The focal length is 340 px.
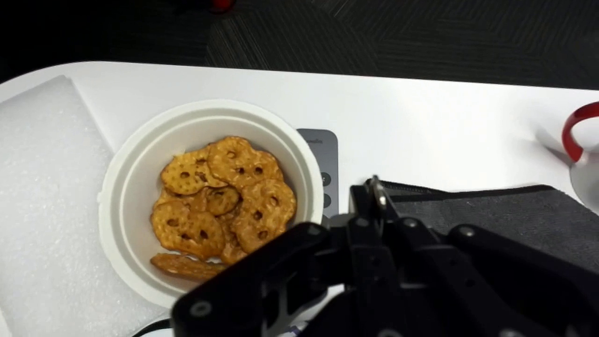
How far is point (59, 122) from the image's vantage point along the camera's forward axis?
0.301m

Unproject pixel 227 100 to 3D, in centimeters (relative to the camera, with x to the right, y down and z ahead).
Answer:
(-5.8, -5.4, 26.6)

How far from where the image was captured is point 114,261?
8.76 inches

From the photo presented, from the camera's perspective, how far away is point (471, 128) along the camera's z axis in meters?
0.342

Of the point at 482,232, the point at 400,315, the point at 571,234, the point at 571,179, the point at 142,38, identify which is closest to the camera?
the point at 400,315

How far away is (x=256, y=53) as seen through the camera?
4.124ft

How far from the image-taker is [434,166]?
0.325 m

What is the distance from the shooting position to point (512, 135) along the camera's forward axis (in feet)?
1.125

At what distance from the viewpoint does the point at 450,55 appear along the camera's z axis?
51.85 inches

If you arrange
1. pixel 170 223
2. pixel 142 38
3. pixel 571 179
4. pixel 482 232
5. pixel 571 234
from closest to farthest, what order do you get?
pixel 482 232 → pixel 170 223 → pixel 571 234 → pixel 571 179 → pixel 142 38

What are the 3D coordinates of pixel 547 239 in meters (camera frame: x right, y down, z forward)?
(0.212, 0.060, 0.298)

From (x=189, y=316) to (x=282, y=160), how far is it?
0.659ft

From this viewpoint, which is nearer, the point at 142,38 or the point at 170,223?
the point at 170,223

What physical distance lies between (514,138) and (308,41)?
1.067 meters

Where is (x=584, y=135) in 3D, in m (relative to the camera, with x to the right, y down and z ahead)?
(0.282, -0.035, 0.344)

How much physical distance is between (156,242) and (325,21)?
4.118ft

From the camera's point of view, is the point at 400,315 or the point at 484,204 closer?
the point at 400,315

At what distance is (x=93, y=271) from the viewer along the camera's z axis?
0.868ft

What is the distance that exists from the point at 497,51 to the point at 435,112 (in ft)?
4.089

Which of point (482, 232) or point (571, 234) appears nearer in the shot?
point (482, 232)

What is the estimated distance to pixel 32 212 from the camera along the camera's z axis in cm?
27.6

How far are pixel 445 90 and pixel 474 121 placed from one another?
0.043 meters

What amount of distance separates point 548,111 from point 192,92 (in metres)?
0.361
